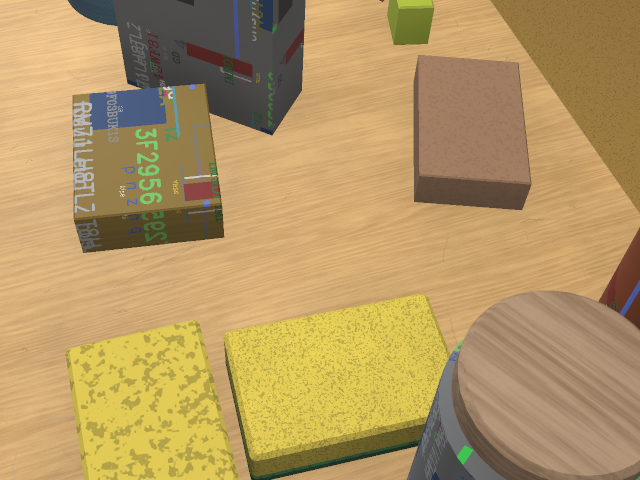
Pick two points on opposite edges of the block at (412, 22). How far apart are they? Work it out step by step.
True size ≈ 2.6 cm
Endpoints: (389, 22), (431, 22)
Size in the image = 431 − 389 = 42 px
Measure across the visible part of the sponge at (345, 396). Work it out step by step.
True size ≈ 6.5 cm
Endpoints: (327, 312), (359, 459)
Size in the image = √((359 − 327)² + (459 − 312)²) = 150 px
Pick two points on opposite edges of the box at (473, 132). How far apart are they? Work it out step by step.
True size ≈ 5.9 cm
Endpoints: (414, 132), (525, 132)
Size in the image = 525 − 414 = 111 px
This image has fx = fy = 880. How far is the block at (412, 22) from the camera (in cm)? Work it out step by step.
Depth = focal length × true size ÷ size in the image = 880 × 2.6 ÷ 42 = 54.5 cm
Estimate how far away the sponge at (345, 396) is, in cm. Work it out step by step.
Depth = focal length × true size ÷ size in the image = 880 × 6.5 ÷ 150 = 38.1 cm
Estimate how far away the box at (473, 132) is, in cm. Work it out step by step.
Depth = focal length × true size ÷ size in the image = 880 × 5.9 ÷ 111 = 46.8 cm
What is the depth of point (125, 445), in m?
0.350
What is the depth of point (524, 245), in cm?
45.6
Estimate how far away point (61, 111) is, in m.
0.497
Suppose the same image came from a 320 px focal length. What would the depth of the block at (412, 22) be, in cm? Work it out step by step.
Depth = focal length × true size ÷ size in the image = 320 × 2.6 ÷ 42 = 19.8 cm
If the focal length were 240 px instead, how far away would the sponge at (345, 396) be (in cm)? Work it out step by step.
Depth = focal length × true size ÷ size in the image = 240 × 6.5 ÷ 150 = 10.4 cm
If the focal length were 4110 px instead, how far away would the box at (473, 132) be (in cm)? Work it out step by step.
Depth = focal length × true size ÷ size in the image = 4110 × 5.9 ÷ 111 = 218.5 cm
